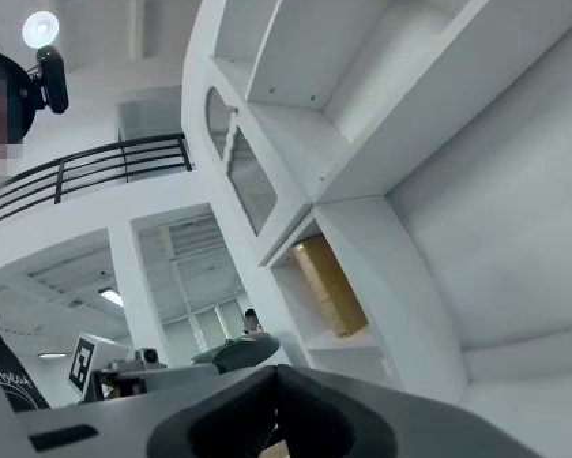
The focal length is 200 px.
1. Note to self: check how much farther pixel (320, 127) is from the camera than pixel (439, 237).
~0.13 meters.
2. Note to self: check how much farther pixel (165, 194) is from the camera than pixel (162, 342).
~0.66 meters.
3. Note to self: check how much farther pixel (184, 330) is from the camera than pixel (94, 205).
~1.95 meters.
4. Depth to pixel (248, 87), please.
~0.44 meters.
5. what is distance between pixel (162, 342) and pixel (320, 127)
~1.62 meters.
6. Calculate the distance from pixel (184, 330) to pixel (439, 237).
~4.35 meters.
